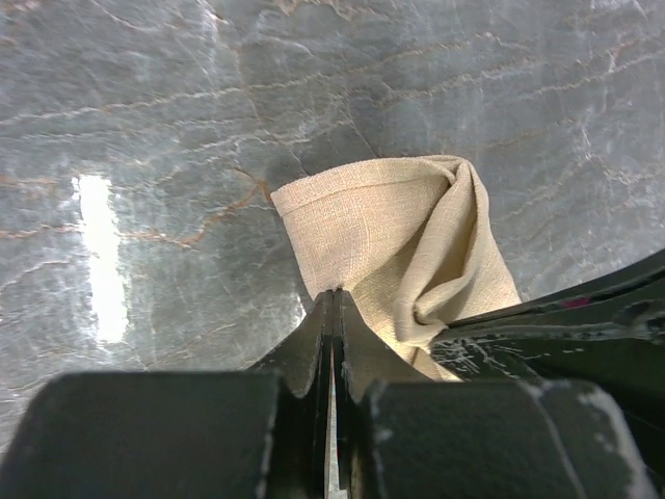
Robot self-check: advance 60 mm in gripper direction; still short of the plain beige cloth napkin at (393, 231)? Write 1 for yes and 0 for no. 0
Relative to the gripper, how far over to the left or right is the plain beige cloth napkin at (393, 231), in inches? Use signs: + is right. 0.9
